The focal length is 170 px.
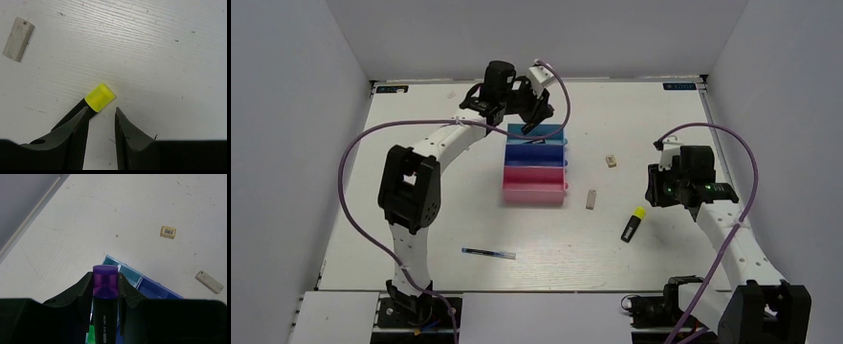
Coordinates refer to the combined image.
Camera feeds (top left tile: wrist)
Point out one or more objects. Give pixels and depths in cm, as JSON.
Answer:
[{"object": "yellow highlighter", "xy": [99, 97], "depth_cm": 22.3}]

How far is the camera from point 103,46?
0.740 ft

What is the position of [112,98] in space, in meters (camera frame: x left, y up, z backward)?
(0.002, -0.018, -0.225)

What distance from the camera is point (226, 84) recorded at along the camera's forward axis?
0.223 meters

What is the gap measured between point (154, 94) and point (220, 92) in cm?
8.5

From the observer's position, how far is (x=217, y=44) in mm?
216

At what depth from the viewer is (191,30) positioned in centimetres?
21.6

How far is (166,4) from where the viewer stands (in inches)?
8.39

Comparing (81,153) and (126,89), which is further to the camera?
(126,89)

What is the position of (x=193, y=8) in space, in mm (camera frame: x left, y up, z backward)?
(-96, 93, -212)

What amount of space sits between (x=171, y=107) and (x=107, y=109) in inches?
3.44

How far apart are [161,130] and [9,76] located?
230mm

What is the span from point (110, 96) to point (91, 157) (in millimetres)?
103

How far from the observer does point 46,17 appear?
225mm

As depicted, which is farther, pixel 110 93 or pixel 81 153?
pixel 110 93

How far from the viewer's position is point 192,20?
21.4cm

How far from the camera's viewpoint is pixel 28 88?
0.241 m
